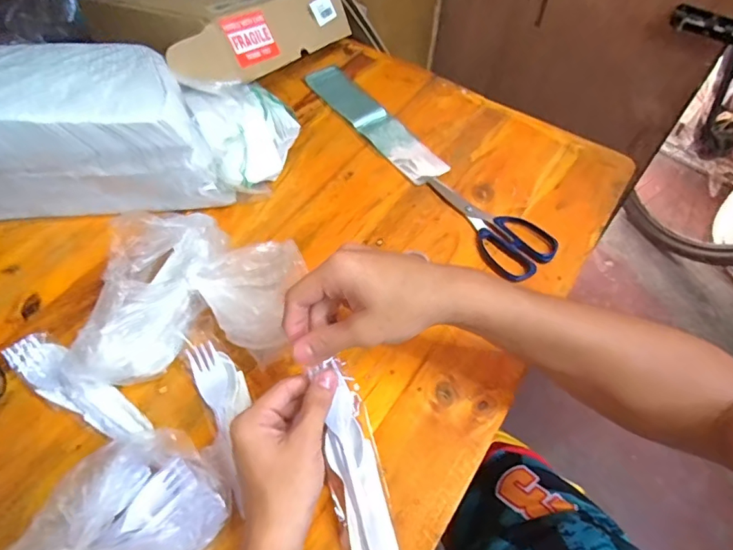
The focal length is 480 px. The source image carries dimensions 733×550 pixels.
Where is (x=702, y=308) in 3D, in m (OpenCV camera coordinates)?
(0.930, 0.092, 1.337)

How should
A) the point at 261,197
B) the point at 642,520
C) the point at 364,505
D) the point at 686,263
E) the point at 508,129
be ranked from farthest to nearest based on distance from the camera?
the point at 686,263 → the point at 642,520 → the point at 508,129 → the point at 261,197 → the point at 364,505

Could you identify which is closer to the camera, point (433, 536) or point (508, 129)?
point (433, 536)

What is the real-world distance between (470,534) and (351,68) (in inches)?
25.14

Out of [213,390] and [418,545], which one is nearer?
[418,545]

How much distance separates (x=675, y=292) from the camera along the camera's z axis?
1364 mm

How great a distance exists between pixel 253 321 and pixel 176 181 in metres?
0.19

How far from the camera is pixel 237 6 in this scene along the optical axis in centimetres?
57.4

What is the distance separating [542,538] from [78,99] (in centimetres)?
61.9

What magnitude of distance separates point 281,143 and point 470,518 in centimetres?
47.9

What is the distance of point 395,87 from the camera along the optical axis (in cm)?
69.3

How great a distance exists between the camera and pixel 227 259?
477 millimetres

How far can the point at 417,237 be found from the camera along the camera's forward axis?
21.46 inches

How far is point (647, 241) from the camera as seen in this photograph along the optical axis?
145.5cm

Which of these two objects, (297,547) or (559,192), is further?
(559,192)

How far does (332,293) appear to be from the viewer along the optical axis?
1.147ft

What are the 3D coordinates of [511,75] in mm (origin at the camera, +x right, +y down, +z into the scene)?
(272, -374, 910)

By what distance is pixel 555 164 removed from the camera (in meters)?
0.62

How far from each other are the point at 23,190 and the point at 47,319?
0.14 metres

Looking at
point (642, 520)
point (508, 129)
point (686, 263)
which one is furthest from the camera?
point (686, 263)

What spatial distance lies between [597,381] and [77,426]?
0.43m

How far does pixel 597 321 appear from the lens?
1.156ft

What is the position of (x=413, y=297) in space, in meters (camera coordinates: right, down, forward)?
(0.033, 0.016, 0.337)
